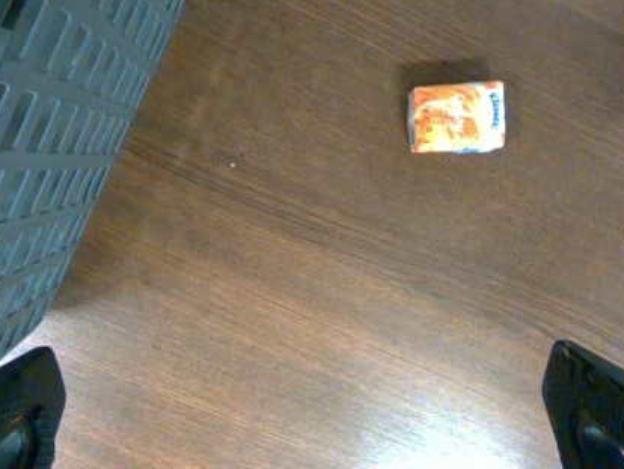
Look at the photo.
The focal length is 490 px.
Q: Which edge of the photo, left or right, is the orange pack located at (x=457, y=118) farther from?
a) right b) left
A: b
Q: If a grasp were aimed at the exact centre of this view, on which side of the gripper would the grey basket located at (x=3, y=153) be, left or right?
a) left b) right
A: a
